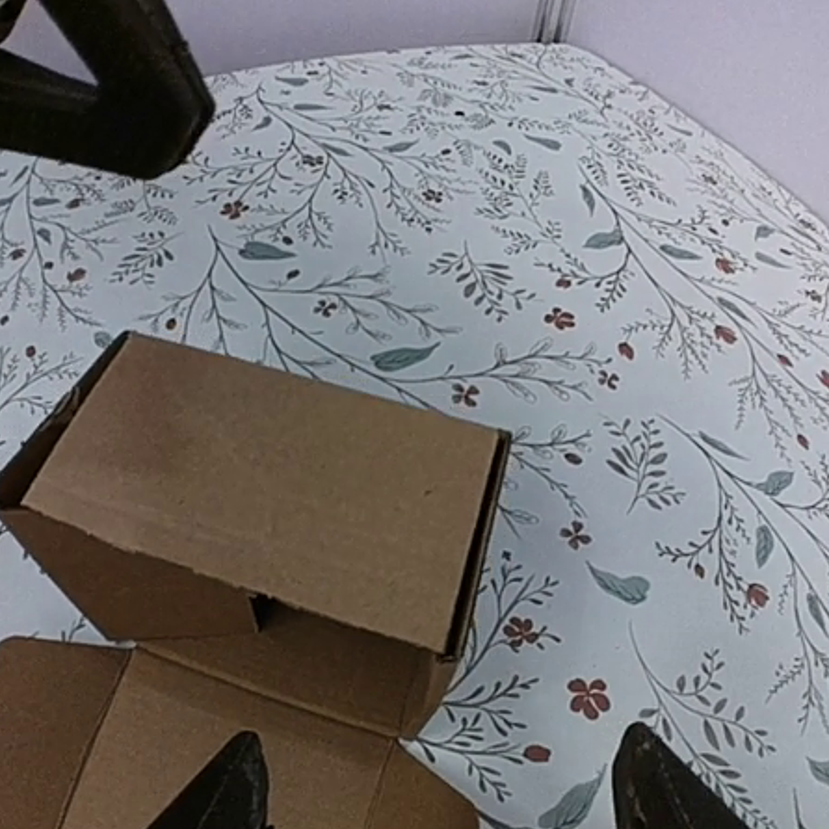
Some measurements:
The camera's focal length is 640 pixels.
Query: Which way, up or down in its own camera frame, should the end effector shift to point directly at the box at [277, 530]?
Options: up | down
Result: up
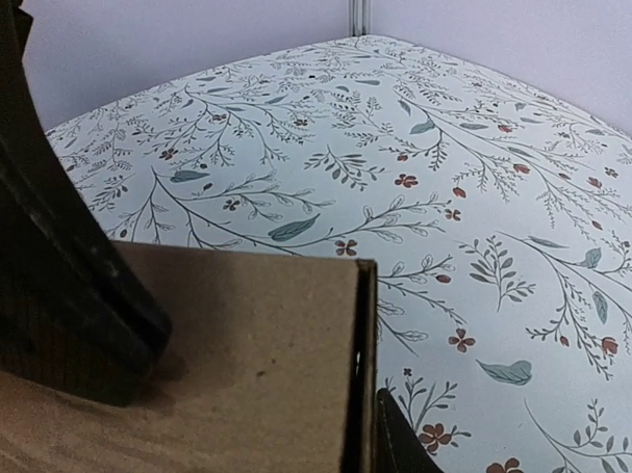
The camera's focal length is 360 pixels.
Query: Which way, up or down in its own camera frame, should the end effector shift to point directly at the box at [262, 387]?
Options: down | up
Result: up
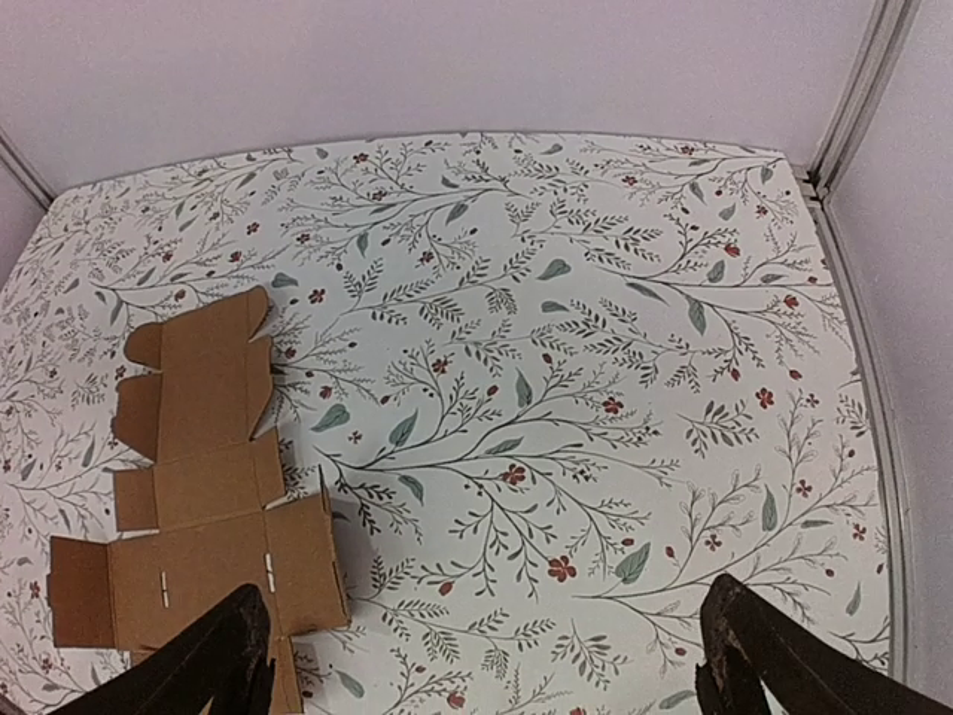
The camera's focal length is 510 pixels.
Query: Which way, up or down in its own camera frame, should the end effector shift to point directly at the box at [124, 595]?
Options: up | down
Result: down
